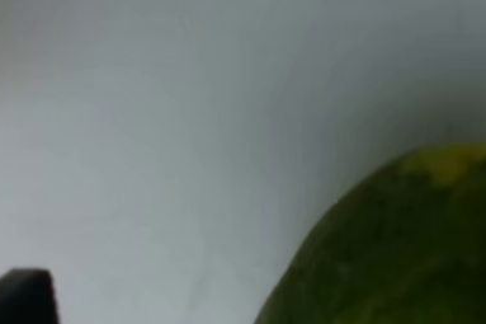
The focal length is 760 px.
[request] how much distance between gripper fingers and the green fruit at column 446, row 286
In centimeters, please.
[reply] 2
